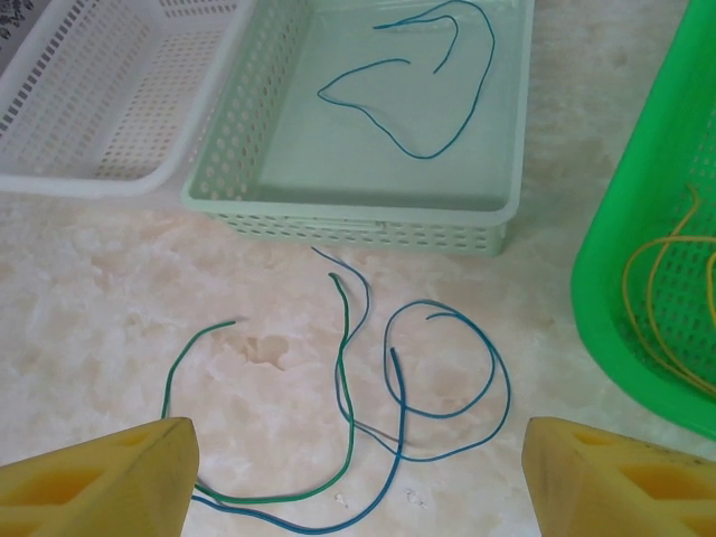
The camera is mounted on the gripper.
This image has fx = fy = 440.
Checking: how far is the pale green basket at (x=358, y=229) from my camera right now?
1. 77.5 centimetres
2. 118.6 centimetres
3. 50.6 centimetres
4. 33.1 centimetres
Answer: 4
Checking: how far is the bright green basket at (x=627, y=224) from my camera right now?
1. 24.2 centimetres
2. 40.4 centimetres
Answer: 1
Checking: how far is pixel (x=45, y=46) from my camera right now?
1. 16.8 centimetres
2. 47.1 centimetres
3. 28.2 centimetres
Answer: 2
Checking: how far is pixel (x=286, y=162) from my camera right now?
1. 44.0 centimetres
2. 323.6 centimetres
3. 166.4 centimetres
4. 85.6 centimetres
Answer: 1
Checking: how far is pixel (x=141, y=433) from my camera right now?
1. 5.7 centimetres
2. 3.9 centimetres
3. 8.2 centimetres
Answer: 3
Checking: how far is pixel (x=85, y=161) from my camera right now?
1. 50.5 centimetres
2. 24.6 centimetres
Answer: 1
